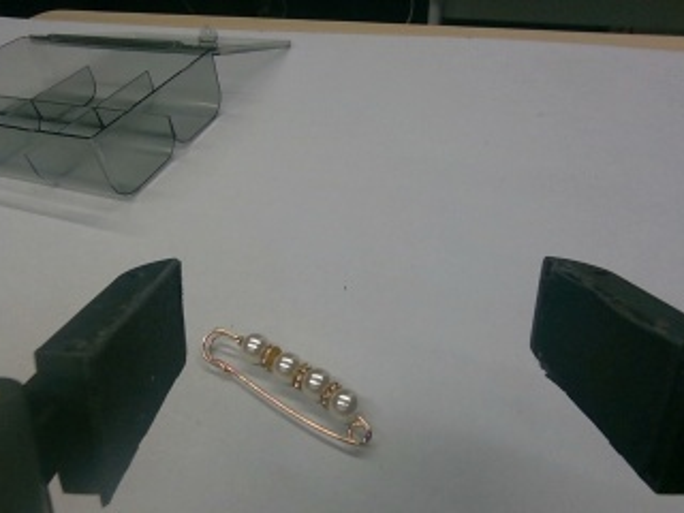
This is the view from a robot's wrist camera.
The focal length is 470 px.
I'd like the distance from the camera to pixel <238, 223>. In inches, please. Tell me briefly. The z-distance from the camera to pixel <238, 223> is 9.6 inches.
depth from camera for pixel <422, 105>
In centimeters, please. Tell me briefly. The distance between the lens and pixel <422, 105> is 32.5 centimeters.
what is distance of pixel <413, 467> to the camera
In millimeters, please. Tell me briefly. Along the camera's viewing axis, pixel <413, 467> is 151 millimeters out.
